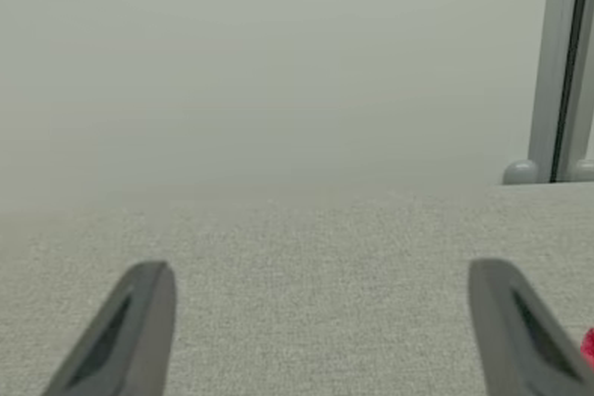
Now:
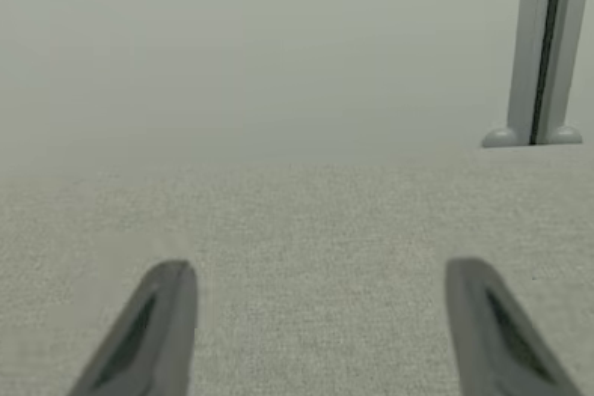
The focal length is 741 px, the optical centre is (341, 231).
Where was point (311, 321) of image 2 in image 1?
[344, 371]
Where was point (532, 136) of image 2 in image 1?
[554, 170]
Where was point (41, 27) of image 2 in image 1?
[63, 60]
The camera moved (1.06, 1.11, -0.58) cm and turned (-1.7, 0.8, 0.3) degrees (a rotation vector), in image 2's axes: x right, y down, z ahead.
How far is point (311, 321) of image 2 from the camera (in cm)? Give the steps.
Match in image 1: (344, 371)
Lens distortion: small
Corrected for the turn = (344, 371) rotated by (1.7, -0.8, -0.3) degrees = (334, 348)
Shift in y = 348 - 321 = 27 px
Pixels from centre = 348 - 231 = 117 px
Depth = (focal length * move down - pixels from centre * move ahead) / shift = (741 * 1.11 - 117 * (-0.58)) / 27 = (822.51 - (-67.86)) / 27 = 890.37 / 27 = 33.0 cm
